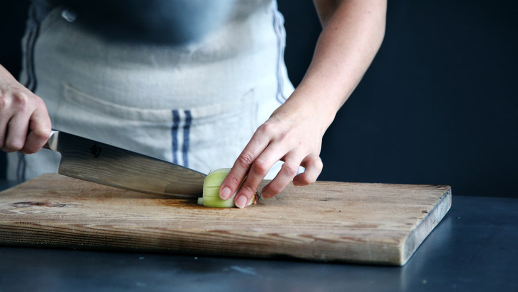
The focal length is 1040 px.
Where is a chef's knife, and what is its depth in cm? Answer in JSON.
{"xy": [123, 166], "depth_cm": 129.1}
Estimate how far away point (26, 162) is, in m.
1.525
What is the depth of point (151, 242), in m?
1.109
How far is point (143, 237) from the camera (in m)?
1.111
